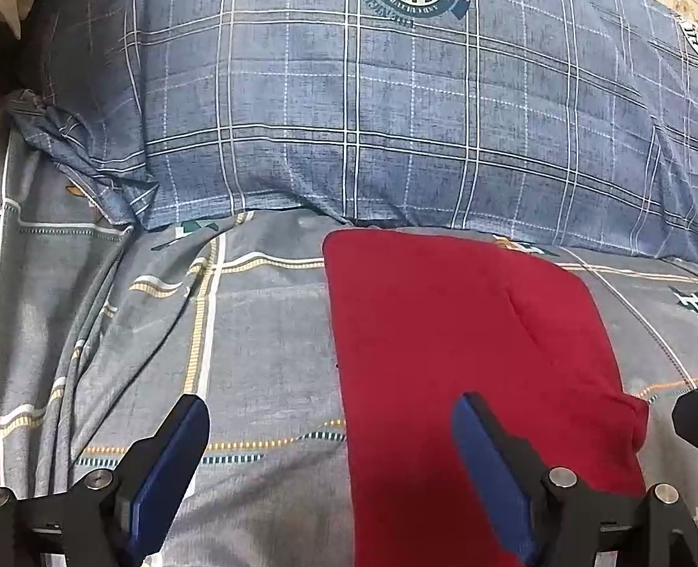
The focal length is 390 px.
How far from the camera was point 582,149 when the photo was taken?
467 millimetres

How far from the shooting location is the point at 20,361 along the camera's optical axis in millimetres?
228

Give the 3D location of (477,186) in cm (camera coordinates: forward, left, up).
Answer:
(48.2, -16.5, 12.4)

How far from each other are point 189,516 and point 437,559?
0.132 m

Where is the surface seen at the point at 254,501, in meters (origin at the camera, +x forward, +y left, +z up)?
(0.194, 0.051, -0.122)

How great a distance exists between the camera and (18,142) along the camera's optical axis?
0.322 meters

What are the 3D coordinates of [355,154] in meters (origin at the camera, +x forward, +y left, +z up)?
(0.453, -0.008, 0.152)

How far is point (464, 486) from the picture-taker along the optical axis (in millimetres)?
173

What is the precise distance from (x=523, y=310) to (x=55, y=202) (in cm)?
45.9

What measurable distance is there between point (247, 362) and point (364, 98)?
32.7cm

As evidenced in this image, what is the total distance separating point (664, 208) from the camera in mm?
482

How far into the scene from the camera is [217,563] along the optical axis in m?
0.164

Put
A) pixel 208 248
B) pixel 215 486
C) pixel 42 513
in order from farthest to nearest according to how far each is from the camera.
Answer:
pixel 208 248 → pixel 215 486 → pixel 42 513

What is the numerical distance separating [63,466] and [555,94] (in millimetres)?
658

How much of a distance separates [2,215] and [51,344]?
13.4cm

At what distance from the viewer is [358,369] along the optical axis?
0.737 feet

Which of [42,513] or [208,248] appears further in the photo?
[208,248]

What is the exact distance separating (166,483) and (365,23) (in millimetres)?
499

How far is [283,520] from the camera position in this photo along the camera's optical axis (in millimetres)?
189

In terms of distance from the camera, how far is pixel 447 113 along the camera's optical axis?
1.477 ft

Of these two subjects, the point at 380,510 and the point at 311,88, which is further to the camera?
the point at 311,88

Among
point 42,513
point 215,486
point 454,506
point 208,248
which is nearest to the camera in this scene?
point 42,513

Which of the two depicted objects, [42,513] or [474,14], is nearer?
[42,513]
